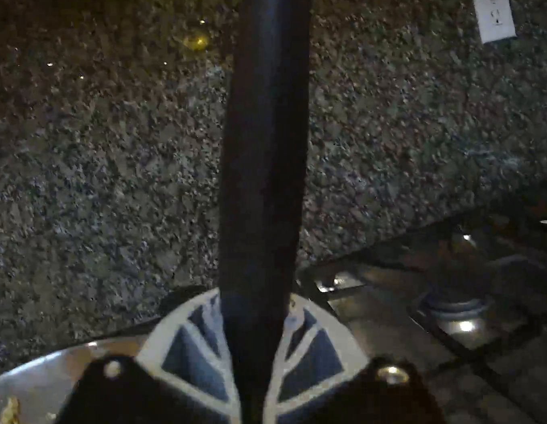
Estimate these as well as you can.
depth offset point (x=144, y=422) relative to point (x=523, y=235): -37.2 centimetres
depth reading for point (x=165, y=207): 50.9 centimetres
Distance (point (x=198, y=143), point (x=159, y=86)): 8.6 centimetres
